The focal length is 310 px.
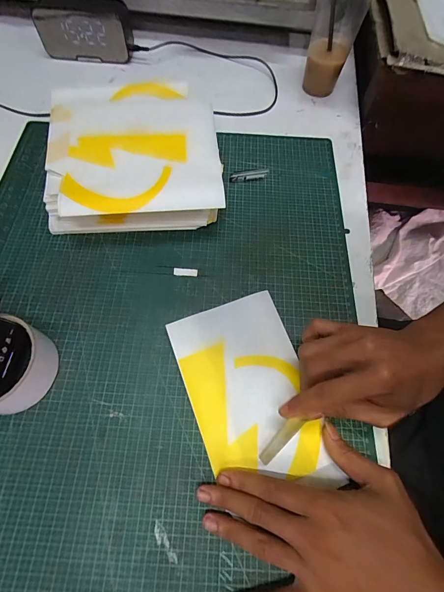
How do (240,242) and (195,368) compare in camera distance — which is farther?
(240,242)

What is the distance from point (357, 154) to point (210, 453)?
0.441 meters

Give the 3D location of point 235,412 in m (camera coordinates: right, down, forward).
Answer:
(0.013, 0.110, 0.297)

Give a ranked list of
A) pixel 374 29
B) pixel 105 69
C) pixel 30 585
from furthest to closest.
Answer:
pixel 105 69, pixel 374 29, pixel 30 585

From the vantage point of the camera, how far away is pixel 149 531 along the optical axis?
0.854ft

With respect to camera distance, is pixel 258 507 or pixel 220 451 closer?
pixel 258 507

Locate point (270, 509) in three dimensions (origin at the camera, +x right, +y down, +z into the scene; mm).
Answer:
(40, 173, 253)

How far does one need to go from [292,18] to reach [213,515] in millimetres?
713

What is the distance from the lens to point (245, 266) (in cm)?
37.0

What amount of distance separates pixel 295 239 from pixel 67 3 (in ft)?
1.721

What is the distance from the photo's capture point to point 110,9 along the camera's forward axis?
49.1 centimetres

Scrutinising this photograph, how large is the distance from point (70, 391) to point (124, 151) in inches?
10.75

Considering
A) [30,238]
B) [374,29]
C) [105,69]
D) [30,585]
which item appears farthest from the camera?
[105,69]

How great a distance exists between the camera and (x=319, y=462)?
28.5cm

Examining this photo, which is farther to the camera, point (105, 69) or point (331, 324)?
point (105, 69)

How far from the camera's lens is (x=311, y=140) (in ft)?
1.532

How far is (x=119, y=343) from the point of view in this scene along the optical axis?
32.8 centimetres

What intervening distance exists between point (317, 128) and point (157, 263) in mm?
325

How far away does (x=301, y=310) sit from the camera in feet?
1.142

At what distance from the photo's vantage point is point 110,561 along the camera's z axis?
253 millimetres

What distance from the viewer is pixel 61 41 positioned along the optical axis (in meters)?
0.530

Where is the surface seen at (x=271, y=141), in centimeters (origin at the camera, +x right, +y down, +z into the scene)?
(7.4, -23.0, 46.4)

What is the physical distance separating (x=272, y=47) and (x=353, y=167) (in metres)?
0.321
